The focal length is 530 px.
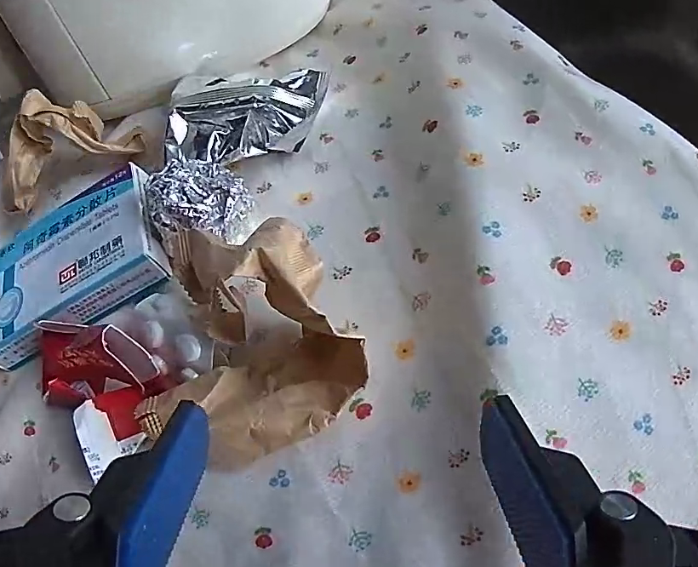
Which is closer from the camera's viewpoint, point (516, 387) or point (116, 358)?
point (516, 387)

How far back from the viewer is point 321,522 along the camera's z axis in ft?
0.523

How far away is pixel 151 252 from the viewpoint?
207 millimetres

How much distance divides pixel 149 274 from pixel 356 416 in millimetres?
106

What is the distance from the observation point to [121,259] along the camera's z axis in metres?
0.203

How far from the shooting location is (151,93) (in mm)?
279

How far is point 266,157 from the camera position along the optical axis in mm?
252

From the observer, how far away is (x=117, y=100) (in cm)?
27.7

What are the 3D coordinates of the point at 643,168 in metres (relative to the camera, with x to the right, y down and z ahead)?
(0.120, -0.046, 0.186)

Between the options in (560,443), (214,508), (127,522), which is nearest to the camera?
(127,522)

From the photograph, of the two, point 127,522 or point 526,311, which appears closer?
point 127,522

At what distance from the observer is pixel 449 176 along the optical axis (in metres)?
0.204

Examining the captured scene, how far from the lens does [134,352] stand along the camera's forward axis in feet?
0.580

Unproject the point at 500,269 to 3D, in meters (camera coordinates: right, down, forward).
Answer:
(0.053, -0.005, 0.177)

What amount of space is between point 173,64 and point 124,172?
7.8cm

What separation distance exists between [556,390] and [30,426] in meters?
0.217

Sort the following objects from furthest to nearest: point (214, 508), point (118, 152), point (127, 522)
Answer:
point (118, 152), point (214, 508), point (127, 522)

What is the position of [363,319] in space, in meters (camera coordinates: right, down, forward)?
(0.005, 0.014, 0.195)

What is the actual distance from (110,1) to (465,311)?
0.231m

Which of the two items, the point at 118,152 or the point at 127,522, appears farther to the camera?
the point at 118,152

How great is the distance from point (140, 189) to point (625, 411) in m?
0.218

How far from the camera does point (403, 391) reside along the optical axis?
0.177 m

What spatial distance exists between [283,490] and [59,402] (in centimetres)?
11.2
